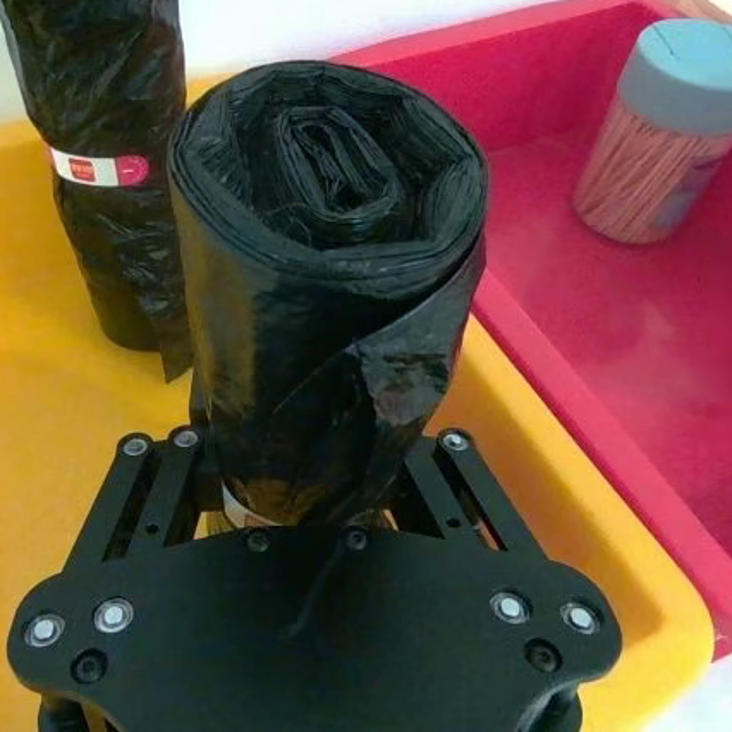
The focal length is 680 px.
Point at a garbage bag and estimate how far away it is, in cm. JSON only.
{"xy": [329, 191], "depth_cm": 10.3}
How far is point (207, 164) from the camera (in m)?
0.097
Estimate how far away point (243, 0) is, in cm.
26.6
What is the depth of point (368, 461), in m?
0.113
